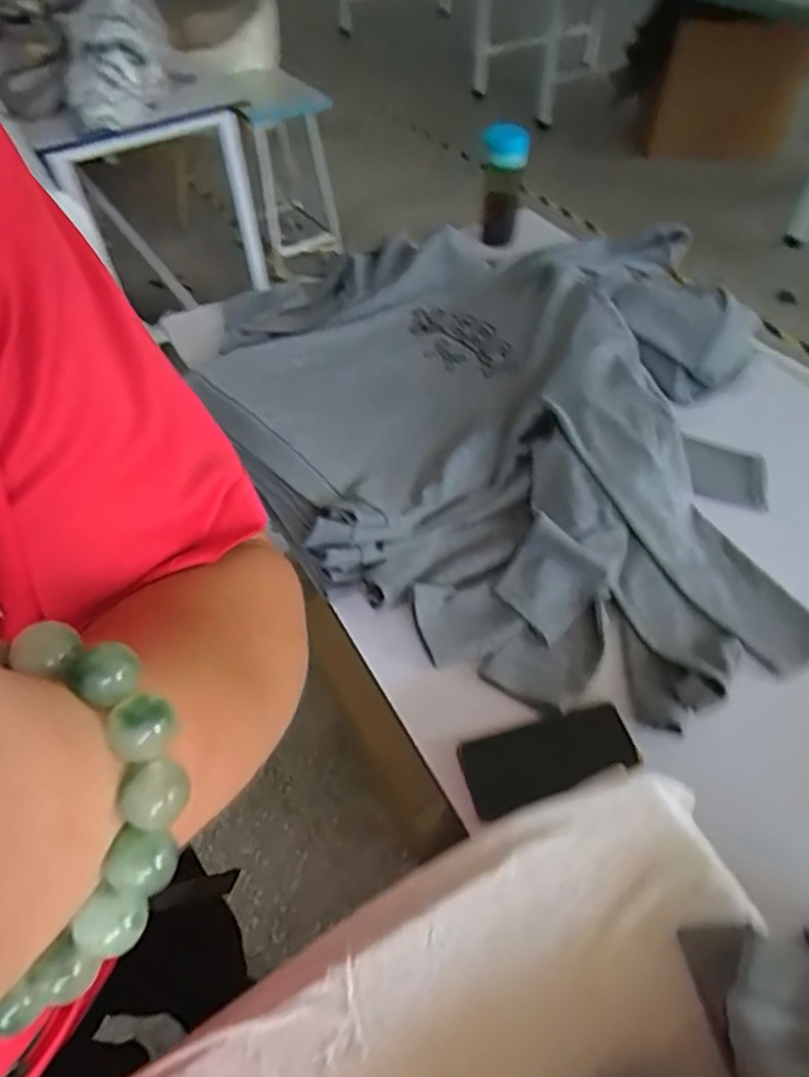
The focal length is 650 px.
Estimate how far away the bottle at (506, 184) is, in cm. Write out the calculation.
Edges: (503, 121), (501, 247)
True size ≈ 24.3 cm
Size in the image = √((503 - 501)² + (247 - 121)²) = 126 px
Distance from the camera = focal length × true size / size in the image = 650 × 24.3 / 126 = 125.4 cm
